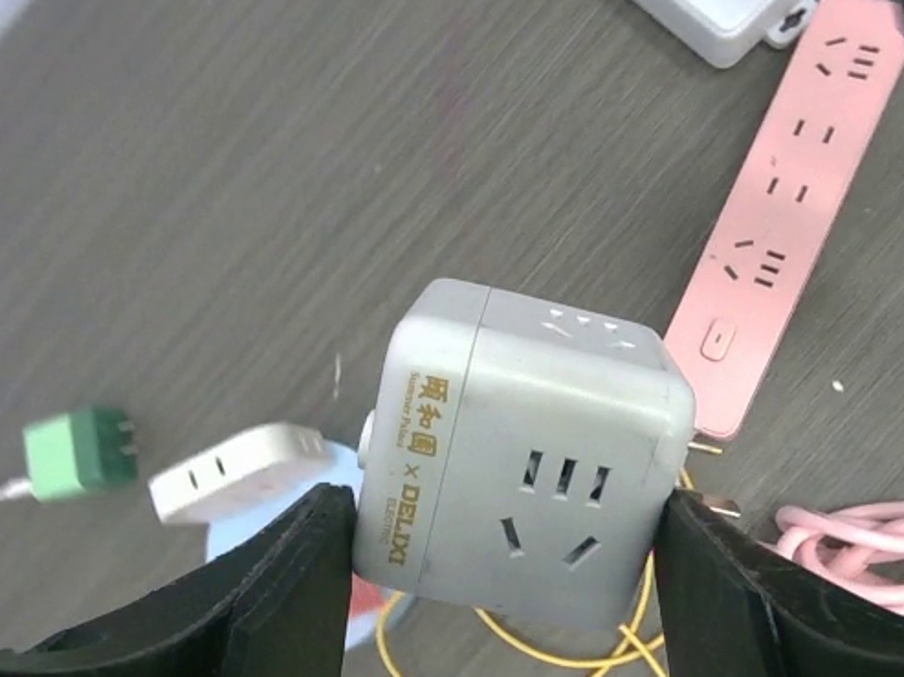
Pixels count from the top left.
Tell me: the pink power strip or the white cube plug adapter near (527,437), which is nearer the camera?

white cube plug adapter

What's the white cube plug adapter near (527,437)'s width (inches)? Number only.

2.2

